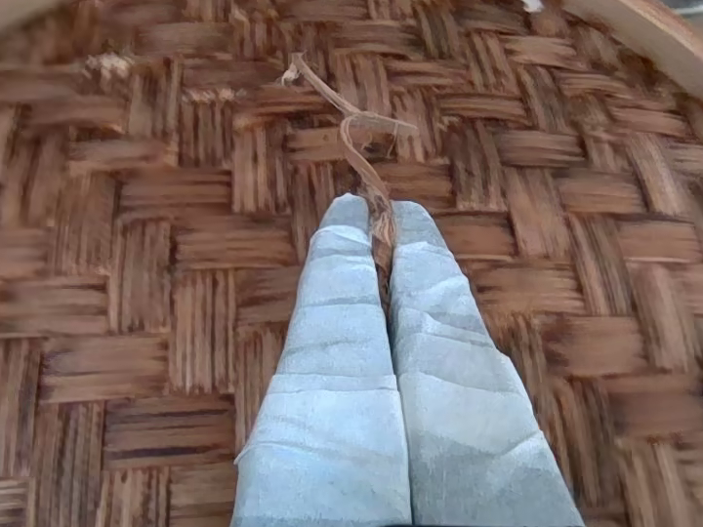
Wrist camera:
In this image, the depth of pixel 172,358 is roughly 144 mm.
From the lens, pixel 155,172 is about 167 mm away.
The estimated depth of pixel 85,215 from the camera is 160 mm.
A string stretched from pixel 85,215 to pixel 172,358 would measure 47 mm.
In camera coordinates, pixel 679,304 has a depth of 164 mm.
